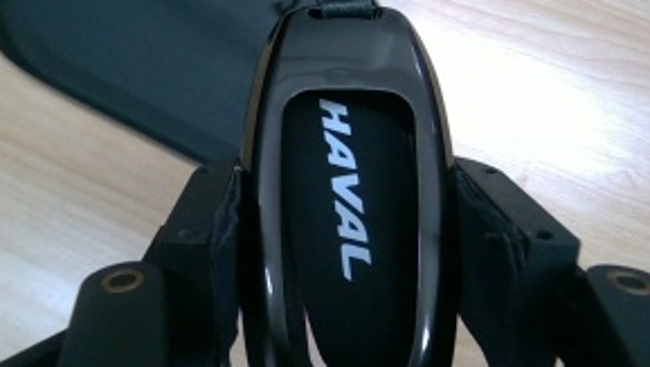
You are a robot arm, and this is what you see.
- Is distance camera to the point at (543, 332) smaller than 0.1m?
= Yes.
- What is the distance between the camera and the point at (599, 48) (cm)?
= 33.0
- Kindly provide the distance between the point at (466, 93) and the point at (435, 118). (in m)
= 0.255
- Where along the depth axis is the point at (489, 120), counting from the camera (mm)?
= 335
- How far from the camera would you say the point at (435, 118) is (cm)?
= 9.4
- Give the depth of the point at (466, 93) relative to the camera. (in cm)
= 33.4
